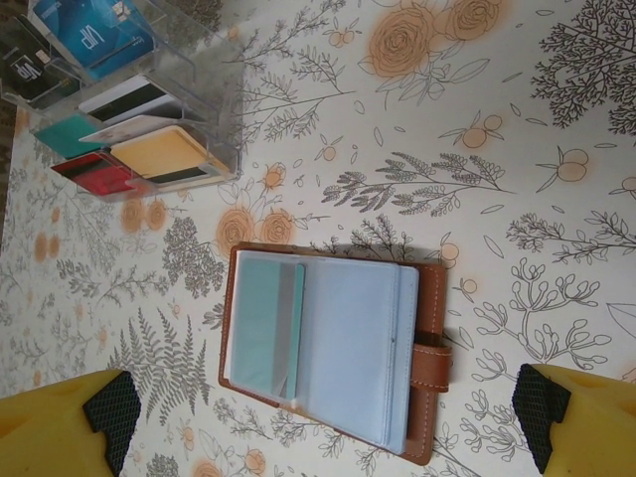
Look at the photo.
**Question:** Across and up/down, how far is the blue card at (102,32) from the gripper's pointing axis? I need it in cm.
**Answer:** 14.5 centimetres to the left; 8.8 centimetres up

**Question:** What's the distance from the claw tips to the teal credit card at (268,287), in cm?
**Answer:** About 16.9 centimetres

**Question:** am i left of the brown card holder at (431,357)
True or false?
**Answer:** True

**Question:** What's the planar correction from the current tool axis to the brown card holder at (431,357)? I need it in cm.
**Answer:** 5.4 centimetres to the right; 6.2 centimetres down

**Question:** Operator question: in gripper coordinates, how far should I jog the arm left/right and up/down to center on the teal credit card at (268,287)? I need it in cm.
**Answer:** 3.5 centimetres to the left; 6.7 centimetres down

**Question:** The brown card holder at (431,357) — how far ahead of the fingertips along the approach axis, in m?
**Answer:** About 0.078 metres

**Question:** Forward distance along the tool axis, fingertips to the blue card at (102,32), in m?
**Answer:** About 0.222 metres

